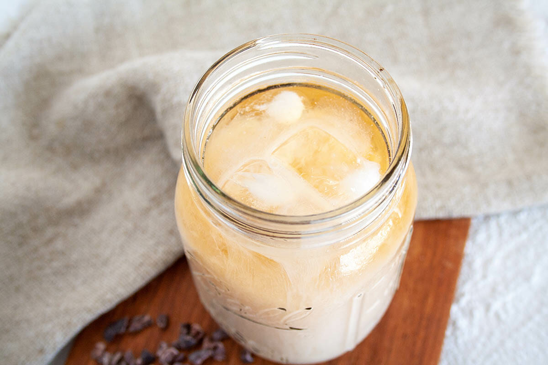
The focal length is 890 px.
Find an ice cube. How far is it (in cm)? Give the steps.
Position in the image: (328, 164)
Edges: (283, 143), (371, 186)
Size in pixels = sqrt((371 - 283)**2 + (186 - 143)**2) = 98 px
True size ~ 3.3 cm
Depth = focal length * true size / size in pixels = 890 * 3.3 / 98 = 30.0 cm
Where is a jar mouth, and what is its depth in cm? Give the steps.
Position in the image: (299, 220)
Edges: (184, 169), (408, 118)
Size in pixels = sqrt((408 - 184)**2 + (169 - 118)**2) = 230 px
True size ~ 7.0 cm
Depth = focal length * true size / size in pixels = 890 * 7.0 / 230 = 27.1 cm
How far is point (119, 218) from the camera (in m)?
0.392
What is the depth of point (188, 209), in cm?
30.4
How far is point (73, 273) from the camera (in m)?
0.380
